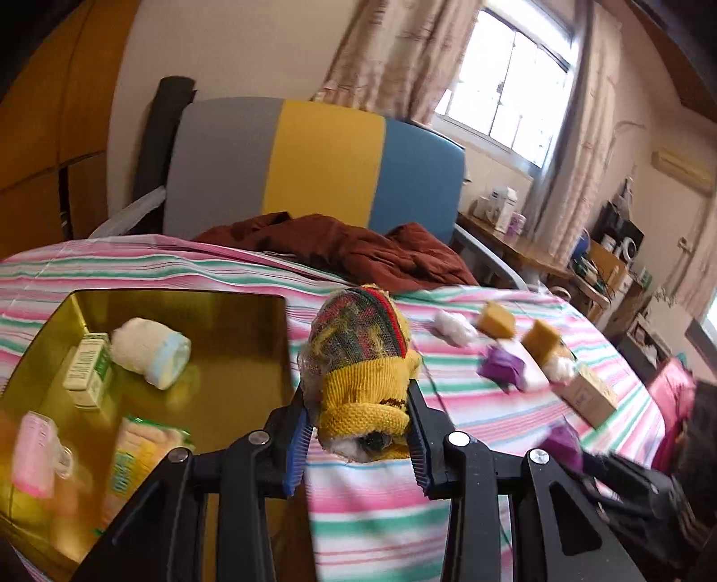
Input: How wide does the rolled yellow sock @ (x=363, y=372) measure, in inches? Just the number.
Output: 1.6
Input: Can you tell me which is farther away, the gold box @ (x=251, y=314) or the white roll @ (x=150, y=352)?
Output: gold box
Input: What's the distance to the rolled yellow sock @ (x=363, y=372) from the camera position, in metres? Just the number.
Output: 0.088
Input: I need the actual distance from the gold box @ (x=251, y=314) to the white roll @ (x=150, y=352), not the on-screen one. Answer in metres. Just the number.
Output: 0.111
